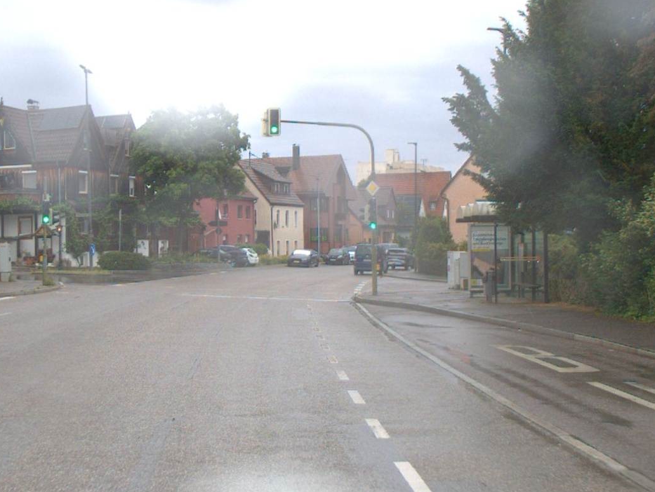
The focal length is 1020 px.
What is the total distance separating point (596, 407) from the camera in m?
10.8

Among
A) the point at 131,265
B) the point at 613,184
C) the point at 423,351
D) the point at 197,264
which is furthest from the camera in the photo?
the point at 197,264

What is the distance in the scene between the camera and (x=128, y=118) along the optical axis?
227 ft

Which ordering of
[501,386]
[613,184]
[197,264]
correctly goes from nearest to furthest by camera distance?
1. [501,386]
2. [613,184]
3. [197,264]

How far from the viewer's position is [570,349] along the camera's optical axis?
1711cm

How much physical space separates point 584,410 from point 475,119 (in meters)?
15.4

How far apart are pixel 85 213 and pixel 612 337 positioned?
164ft

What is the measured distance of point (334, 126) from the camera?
125ft

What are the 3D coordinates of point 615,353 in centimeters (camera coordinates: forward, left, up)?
(1629, -443, -158)

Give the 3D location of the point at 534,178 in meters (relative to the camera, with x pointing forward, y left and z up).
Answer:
(23.58, -4.64, 1.45)

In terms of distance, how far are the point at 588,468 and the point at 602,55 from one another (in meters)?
16.4

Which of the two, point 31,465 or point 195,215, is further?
point 195,215

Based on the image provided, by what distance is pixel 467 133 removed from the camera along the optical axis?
25.7 meters

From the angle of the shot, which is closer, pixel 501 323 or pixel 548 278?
pixel 501 323

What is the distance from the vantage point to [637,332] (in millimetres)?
18520

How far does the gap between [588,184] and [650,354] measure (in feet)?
26.7

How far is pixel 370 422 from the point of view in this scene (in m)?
9.74

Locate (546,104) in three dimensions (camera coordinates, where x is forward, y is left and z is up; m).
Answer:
(22.40, -4.63, 2.87)

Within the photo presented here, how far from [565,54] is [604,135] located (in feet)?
6.47

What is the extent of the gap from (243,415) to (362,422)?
1.17 metres

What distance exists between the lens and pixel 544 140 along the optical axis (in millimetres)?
22670

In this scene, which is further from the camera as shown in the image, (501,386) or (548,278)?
(548,278)

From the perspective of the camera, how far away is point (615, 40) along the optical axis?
23.3 metres
